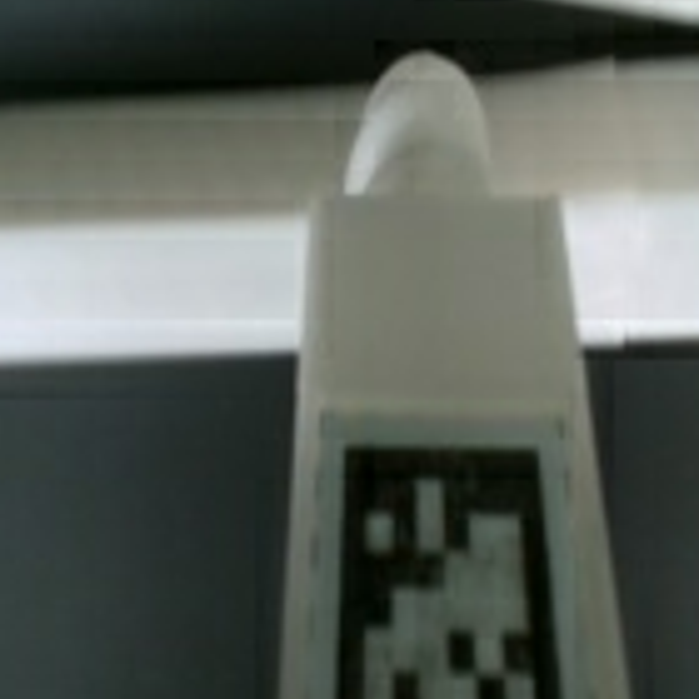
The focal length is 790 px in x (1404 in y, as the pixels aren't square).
Operator: Depth to the spot at (242, 167), please.
Robot: 173 mm
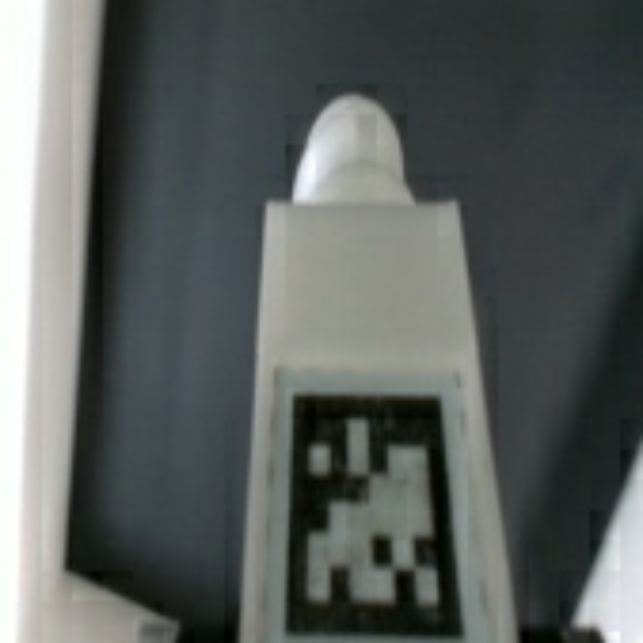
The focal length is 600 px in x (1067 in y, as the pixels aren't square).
Operator: Depth to the spot at (618, 108), please.
Robot: 163 mm
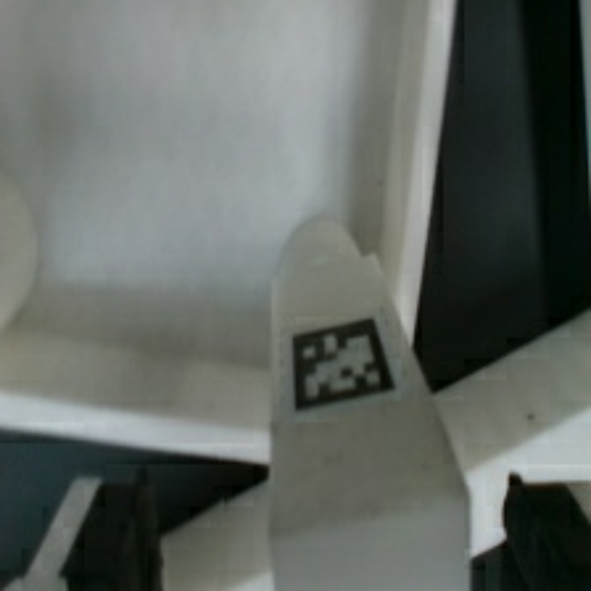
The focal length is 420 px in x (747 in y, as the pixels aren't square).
Operator: Depth to the spot at (77, 542), please.
Robot: 70 mm
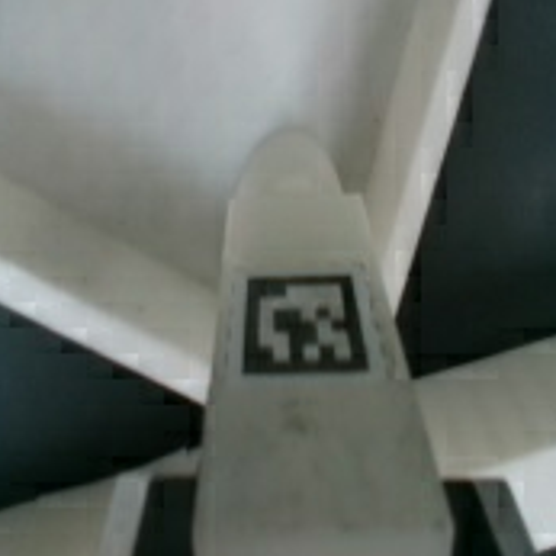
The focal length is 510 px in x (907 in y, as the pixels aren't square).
Operator: Depth to the spot at (65, 435), please.
Robot: 169 mm
